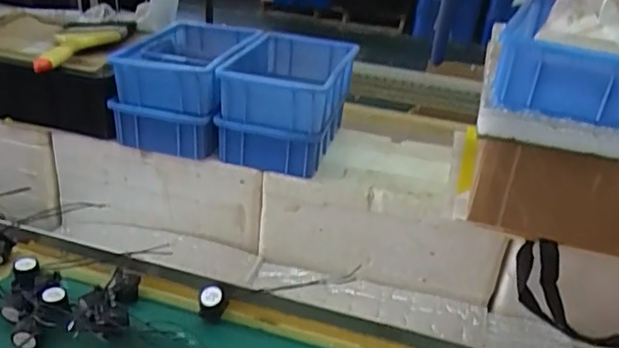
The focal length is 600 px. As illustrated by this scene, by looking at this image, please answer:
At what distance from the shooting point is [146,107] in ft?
2.404

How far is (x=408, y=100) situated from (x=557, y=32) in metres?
0.745

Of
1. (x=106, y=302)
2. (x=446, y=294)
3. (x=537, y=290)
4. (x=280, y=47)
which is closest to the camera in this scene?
(x=106, y=302)

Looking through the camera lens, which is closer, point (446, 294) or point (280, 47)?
point (446, 294)

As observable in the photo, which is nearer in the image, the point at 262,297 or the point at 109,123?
the point at 262,297

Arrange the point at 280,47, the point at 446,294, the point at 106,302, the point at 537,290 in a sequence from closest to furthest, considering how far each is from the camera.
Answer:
the point at 106,302, the point at 537,290, the point at 446,294, the point at 280,47

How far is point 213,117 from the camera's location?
711 mm

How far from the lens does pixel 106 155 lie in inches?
31.08

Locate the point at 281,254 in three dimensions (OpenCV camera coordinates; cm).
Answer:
(-3.7, 10.4, 76.5)

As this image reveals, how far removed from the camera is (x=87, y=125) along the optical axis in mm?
773

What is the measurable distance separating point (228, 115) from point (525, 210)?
354mm

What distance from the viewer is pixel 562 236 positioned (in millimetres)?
607

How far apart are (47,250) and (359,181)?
0.366 meters

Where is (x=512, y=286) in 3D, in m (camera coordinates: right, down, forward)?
(0.235, 0.131, 0.699)

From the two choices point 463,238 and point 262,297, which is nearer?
point 262,297

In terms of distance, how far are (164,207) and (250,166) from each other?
0.499 ft

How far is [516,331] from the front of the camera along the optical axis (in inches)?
27.43

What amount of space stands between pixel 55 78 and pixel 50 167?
0.519ft

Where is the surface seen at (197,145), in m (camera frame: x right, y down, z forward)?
(-0.141, -0.036, 0.751)

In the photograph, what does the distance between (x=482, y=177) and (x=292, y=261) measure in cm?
27.0

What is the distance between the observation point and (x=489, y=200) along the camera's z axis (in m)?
0.621

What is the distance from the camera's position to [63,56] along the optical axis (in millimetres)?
806

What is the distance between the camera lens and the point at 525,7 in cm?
59.9
